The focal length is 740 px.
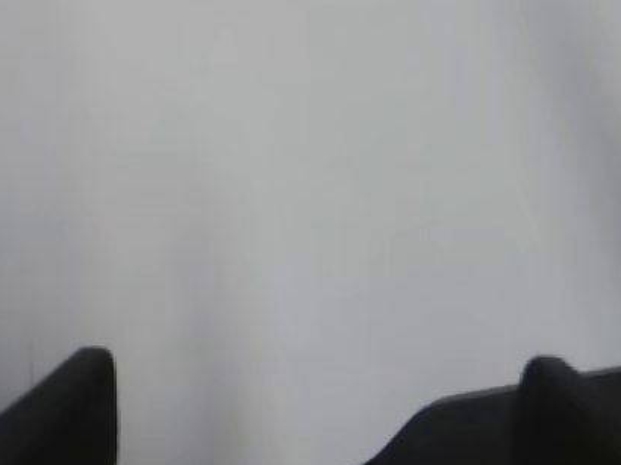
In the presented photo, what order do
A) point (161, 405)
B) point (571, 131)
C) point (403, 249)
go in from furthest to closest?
1. point (571, 131)
2. point (403, 249)
3. point (161, 405)

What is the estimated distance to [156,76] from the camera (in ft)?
1.361

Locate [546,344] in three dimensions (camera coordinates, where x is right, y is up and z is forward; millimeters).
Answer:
(117, -55, 375)

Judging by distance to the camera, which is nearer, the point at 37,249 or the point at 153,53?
the point at 37,249

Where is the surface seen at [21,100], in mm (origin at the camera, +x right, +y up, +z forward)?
(-154, 70, 396)

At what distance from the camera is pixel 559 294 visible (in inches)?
15.30

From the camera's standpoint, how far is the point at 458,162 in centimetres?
41.7

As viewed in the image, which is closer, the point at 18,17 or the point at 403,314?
the point at 403,314

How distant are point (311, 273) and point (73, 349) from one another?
0.117 m

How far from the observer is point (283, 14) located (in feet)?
1.470

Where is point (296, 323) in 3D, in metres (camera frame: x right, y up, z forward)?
(-0.007, -0.044, 0.362)

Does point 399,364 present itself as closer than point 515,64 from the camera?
Yes

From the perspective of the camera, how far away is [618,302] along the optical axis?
1.285 feet

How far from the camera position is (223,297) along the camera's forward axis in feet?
1.190

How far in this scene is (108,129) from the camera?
395mm

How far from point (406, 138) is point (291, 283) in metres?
0.113

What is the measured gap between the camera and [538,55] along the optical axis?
462 mm

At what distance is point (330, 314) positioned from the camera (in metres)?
0.366

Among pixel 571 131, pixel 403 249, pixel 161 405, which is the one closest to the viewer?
pixel 161 405

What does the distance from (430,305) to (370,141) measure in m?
0.100

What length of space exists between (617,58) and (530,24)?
58 mm

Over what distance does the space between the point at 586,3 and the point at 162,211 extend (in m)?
0.314

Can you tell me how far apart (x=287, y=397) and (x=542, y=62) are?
0.264m
